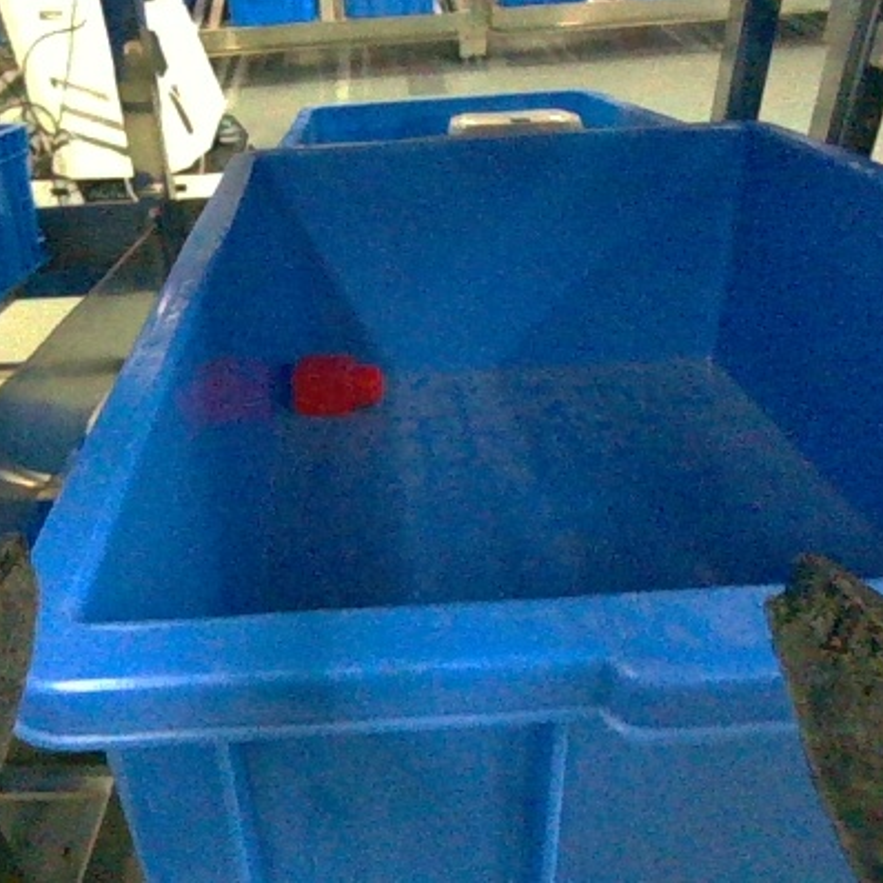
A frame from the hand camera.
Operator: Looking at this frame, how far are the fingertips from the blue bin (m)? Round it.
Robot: 0.07
